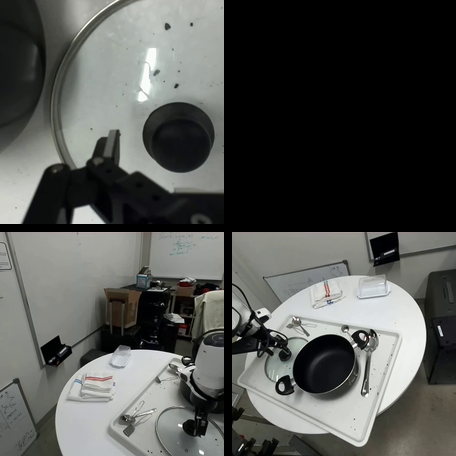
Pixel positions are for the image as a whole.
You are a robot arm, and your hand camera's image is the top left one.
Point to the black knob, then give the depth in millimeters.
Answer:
(181, 146), 167 millimeters

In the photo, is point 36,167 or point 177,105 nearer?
point 177,105

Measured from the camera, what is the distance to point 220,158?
0.721 ft

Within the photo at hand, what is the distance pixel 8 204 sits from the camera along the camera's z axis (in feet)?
0.985

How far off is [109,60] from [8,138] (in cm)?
11.0

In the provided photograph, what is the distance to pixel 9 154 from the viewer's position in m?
0.280

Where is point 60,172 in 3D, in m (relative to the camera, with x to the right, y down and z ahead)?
(-0.023, 0.028, 0.108)

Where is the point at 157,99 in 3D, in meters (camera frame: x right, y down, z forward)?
(0.045, -0.012, 0.221)

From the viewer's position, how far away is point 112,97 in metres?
0.232

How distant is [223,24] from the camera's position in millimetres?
190

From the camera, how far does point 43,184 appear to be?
0.102 m

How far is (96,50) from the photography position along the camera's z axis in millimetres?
224

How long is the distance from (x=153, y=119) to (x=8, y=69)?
0.116 m

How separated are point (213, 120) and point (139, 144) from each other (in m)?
0.078

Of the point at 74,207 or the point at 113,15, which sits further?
the point at 113,15

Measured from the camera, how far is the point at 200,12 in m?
0.192

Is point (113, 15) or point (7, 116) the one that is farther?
point (113, 15)

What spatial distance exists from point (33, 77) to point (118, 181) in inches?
4.88
